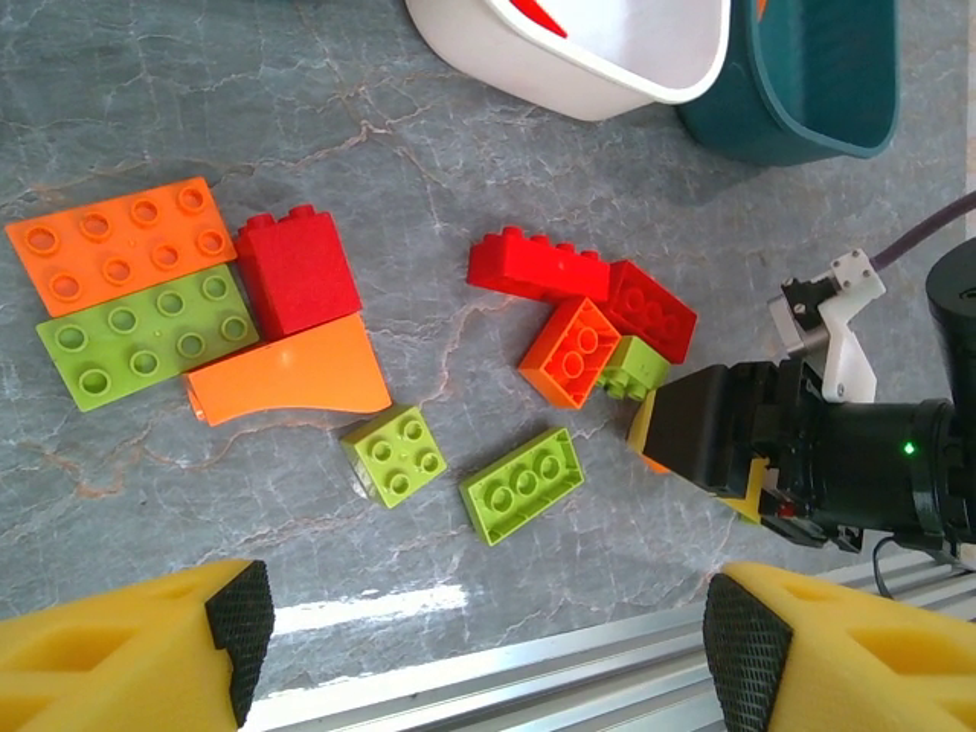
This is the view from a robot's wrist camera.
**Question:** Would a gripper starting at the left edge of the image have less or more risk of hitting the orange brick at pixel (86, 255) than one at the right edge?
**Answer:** more

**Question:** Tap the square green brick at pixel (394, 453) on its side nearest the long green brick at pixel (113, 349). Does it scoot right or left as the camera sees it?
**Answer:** right

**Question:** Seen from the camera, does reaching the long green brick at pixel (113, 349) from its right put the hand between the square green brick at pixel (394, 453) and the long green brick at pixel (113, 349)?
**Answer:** yes

